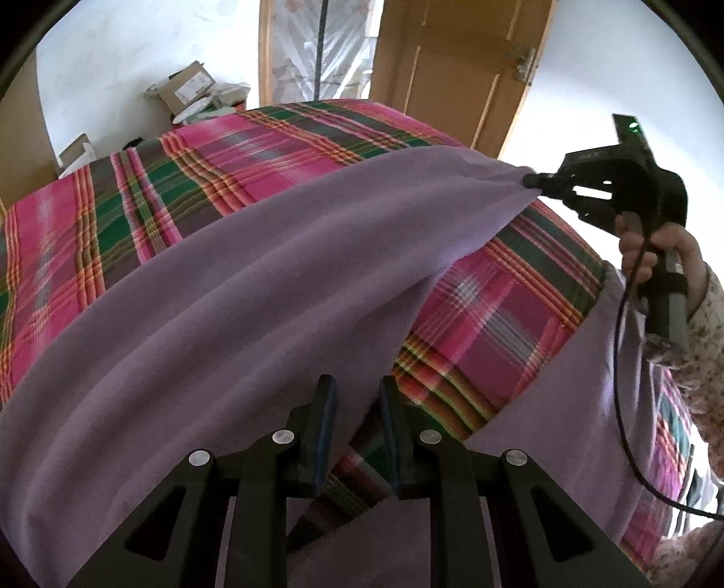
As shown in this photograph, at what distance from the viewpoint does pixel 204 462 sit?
6.2cm

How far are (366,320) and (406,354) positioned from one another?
28mm

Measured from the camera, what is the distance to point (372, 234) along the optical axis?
0.172 m

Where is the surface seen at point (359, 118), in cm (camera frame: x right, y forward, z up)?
(0.0, 33.6, 27.9)

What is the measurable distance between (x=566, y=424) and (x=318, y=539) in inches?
5.65

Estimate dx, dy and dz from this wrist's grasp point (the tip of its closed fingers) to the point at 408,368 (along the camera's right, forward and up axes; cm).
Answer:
(2.5, 1.0, 0.5)

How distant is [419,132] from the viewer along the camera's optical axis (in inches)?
13.00

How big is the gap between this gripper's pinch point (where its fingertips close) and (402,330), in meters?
0.039

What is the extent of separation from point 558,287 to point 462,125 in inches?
50.87

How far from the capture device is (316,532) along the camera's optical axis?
0.092 m

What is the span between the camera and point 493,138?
97.3 centimetres

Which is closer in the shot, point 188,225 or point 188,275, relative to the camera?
point 188,275

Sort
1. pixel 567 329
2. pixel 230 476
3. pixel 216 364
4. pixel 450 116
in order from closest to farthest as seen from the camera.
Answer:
pixel 230 476 < pixel 216 364 < pixel 567 329 < pixel 450 116

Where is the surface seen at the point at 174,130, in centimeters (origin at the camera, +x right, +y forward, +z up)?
(-26.8, 27.2, 26.0)

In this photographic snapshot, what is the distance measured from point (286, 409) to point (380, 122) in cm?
38.5

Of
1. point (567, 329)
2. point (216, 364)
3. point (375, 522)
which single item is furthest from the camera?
point (567, 329)

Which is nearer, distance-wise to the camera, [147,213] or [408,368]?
[408,368]

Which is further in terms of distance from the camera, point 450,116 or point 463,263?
point 450,116

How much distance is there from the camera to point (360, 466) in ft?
0.366

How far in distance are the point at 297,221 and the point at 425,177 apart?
128mm

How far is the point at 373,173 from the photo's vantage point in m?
0.218

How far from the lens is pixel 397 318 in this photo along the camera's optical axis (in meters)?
0.153

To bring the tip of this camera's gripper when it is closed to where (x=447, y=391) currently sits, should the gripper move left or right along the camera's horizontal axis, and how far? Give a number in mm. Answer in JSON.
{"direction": "right", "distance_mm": 45}

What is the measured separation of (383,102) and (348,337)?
6.084ft

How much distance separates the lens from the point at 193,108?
2.129ft

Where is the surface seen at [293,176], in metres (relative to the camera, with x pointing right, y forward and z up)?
(-0.060, 0.227, 0.122)

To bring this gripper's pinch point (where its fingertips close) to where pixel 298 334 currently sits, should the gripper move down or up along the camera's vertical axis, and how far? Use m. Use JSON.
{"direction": "up", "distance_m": 0.023}
